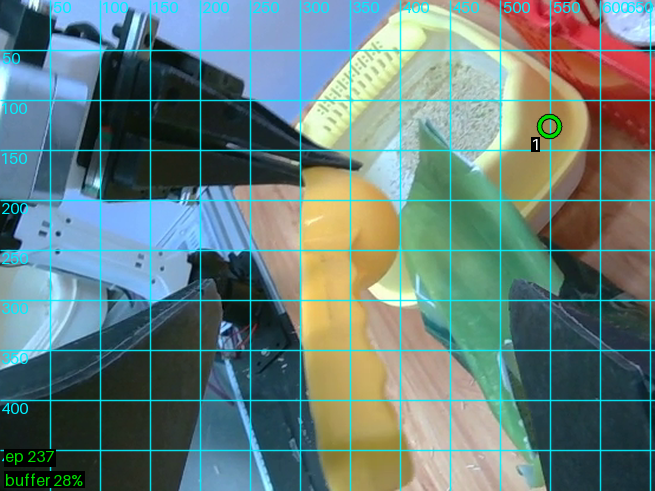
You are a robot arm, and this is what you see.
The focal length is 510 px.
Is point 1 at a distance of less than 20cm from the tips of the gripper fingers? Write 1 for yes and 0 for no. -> 0
